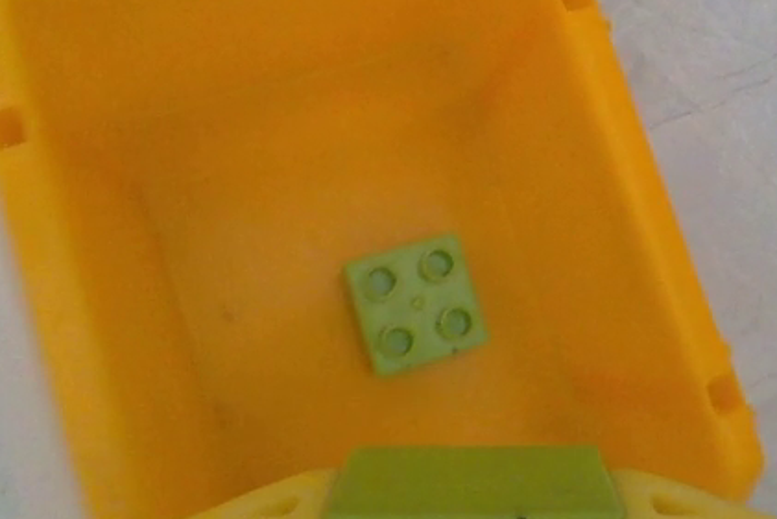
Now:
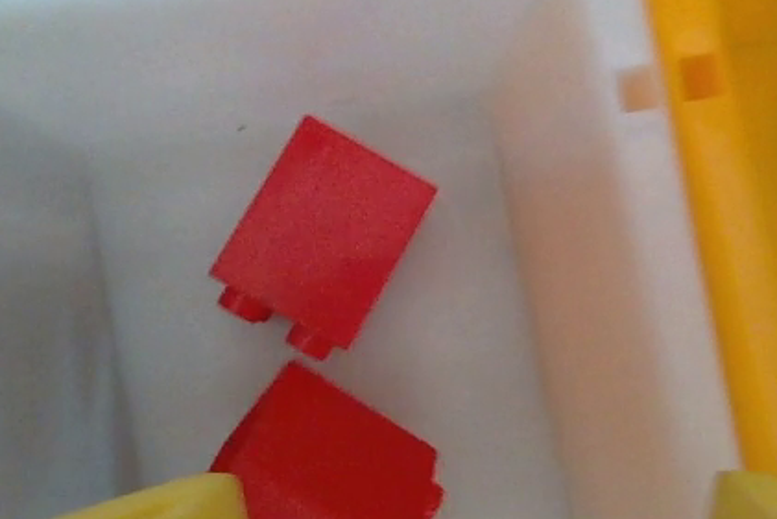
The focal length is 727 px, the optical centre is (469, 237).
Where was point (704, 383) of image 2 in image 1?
[26, 399]
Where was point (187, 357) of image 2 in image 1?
out of view
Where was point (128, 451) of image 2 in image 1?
out of view
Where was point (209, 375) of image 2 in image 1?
out of view
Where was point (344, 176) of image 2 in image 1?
out of view
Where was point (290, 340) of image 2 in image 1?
out of view
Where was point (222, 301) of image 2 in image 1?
out of view
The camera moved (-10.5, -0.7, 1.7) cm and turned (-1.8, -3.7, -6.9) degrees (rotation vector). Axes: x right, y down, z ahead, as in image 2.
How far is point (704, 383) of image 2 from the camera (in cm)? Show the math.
Same point in image 1: (26, 399)
Lens distortion: small
With the camera's turn undone = (26, 399) rotated by (1.8, 3.7, 6.9) degrees = (76, 321)
Disparity in x = 76 − 704 = -628 px
Pixels from centre = 76 − 469 = -393 px
Depth = (focal length × move right − pixels from centre × move ahead) ÷ disparity = (727 × (-10.5) − (-393) × 1.7) ÷ (-628) = (-7633.5 − (-668.1)) ÷ (-628) = -6965.4 ÷ (-628) = 11.1 cm
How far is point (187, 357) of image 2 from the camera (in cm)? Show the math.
Same point in image 1: out of view, so can't triangulate
Depth ≈ 17.1 cm
